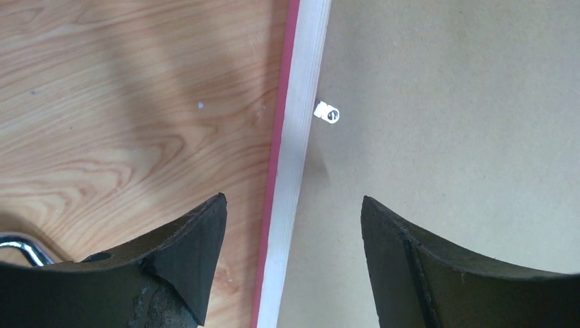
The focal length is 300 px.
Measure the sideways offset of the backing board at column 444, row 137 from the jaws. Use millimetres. right 99 millimetres
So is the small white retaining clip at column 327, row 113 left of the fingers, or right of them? right
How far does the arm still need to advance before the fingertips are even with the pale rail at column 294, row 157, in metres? 0.027 metres
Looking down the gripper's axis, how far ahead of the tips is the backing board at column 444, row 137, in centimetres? 5.6 centimetres
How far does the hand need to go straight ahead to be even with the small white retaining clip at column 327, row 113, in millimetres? 44 millimetres
